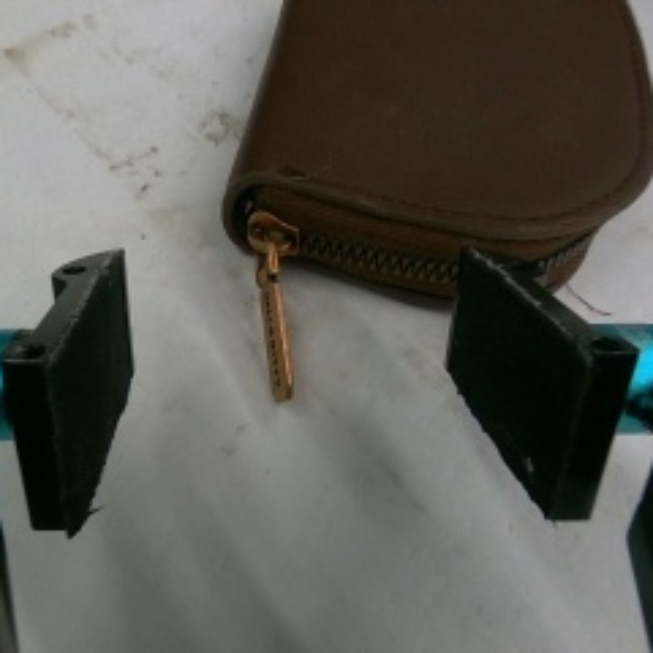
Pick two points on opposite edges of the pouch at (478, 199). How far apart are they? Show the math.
Actual size ≈ 8.1 cm
Edge pixels: (224, 199), (632, 199)
Apparent size = 632 − 224 = 408 px
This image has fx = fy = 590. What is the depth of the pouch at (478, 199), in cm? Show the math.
Distance = focal length × actual size / apparent size = 590 × 8.1 / 408 = 11.7 cm
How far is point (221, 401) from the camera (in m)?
0.119
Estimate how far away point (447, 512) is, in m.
0.108
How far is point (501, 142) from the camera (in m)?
0.119
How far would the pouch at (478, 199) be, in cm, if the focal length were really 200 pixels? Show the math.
Distance = focal length × actual size / apparent size = 200 × 8.1 / 408 = 4.0 cm
